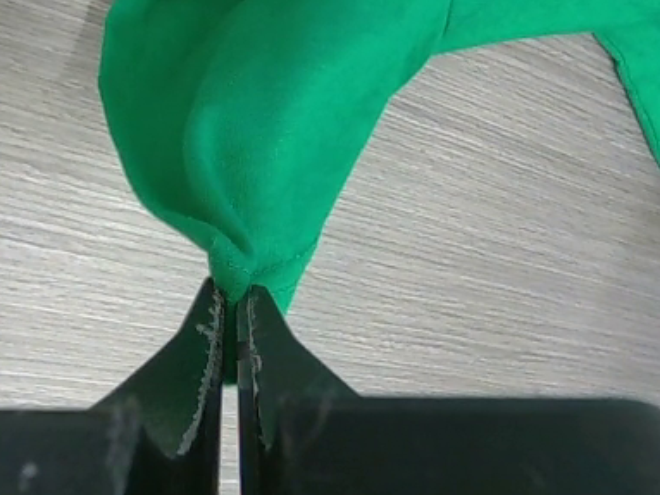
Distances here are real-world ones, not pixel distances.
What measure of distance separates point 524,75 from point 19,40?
223mm

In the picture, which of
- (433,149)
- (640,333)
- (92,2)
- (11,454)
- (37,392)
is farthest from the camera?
(640,333)

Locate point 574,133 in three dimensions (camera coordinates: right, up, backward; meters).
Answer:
(0.122, 0.058, -0.351)

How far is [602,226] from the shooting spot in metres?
0.386

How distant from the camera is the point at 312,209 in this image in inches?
7.73

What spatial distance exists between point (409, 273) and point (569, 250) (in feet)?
0.332

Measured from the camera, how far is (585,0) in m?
0.310

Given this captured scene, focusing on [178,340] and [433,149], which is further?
[433,149]

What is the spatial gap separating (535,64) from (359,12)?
0.441 ft

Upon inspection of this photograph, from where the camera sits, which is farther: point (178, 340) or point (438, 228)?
point (438, 228)

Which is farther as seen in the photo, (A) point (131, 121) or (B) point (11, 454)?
(A) point (131, 121)

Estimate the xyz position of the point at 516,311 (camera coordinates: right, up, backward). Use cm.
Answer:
(9.9, -3.4, -38.1)

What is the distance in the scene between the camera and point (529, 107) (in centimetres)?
33.2

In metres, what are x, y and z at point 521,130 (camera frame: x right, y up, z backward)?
(0.091, 0.057, -0.335)

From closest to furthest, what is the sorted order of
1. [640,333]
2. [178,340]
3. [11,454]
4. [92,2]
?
[11,454]
[178,340]
[92,2]
[640,333]

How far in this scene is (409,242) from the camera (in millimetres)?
330

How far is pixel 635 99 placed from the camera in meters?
0.355

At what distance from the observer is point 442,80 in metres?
0.303

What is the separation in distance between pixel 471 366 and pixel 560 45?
0.563ft

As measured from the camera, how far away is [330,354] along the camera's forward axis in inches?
13.15

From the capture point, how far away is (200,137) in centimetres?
17.2

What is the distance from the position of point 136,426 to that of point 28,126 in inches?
8.86
